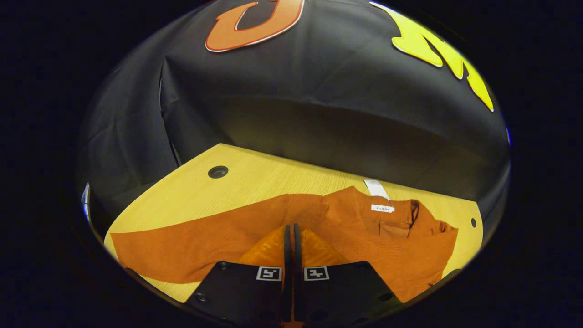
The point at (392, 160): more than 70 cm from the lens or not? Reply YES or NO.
NO.

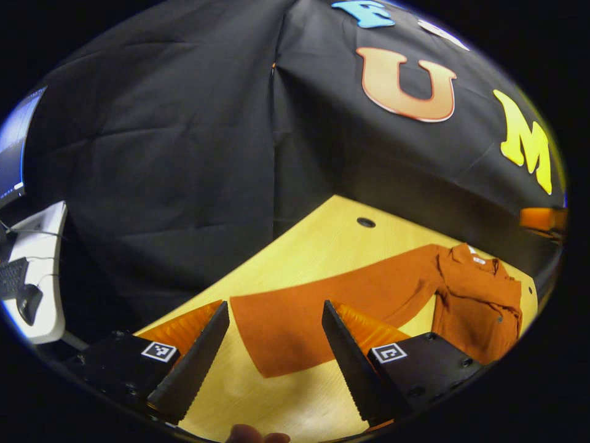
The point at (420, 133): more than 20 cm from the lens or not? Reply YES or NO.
YES.

